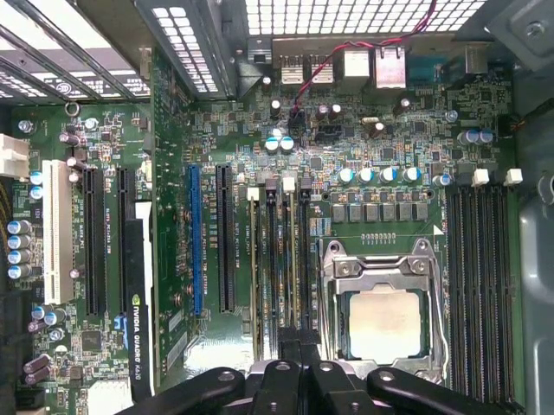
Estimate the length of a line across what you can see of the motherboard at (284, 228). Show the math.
Actual size ≈ 31.2 cm
Edges: (18, 236), (516, 222)
Size in the image = sqrt((516 - 18)^2 + (236 - 222)^2) = 498 px
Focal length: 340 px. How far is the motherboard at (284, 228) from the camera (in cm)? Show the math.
Depth = focal length * actual size / size in the image = 340 * 31.2 / 498 = 21.3 cm
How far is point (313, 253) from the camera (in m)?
0.216
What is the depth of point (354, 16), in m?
0.166
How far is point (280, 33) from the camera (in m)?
0.179
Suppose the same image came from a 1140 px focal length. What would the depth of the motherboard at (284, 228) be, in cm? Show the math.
Depth = focal length * actual size / size in the image = 1140 * 31.2 / 498 = 71.4 cm
